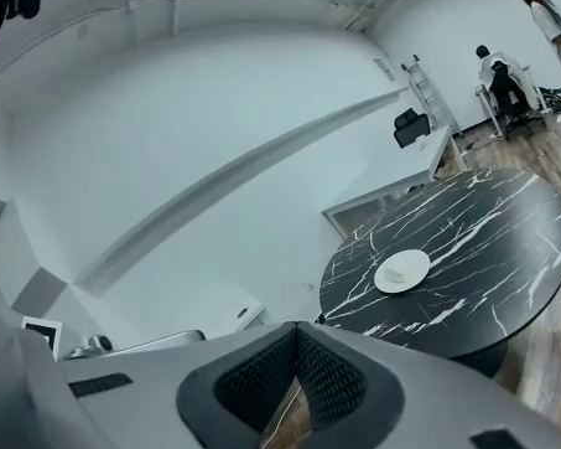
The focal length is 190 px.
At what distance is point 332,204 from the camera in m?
1.587

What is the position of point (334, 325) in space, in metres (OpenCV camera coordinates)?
(0.137, 0.262, 0.435)

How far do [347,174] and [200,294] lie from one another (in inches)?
68.78

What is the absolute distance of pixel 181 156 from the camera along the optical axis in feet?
3.999

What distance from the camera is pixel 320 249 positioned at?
1.590 metres

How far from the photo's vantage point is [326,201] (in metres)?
1.704

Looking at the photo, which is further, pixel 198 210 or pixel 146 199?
pixel 198 210

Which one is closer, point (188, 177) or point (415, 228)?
point (415, 228)

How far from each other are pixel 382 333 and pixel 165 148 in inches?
60.73

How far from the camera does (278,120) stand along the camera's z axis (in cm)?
155.5

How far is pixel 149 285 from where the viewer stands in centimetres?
109.5

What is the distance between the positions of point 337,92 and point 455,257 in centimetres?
234.8

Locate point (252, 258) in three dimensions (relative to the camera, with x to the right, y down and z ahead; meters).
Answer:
(-0.212, 0.252, 1.374)

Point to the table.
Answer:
(498, 240)

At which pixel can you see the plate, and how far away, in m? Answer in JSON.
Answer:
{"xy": [403, 272], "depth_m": 0.412}

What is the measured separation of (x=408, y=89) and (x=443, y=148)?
3373 millimetres

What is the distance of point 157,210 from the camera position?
1126 mm

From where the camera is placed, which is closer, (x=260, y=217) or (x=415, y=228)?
(x=415, y=228)

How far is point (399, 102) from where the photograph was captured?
105.05 inches
